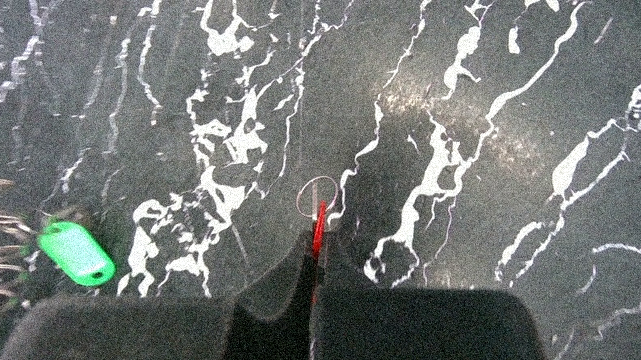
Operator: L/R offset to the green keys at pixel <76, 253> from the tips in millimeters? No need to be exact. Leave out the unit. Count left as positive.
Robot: 148
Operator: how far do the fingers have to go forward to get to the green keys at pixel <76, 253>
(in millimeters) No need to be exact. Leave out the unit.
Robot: 27
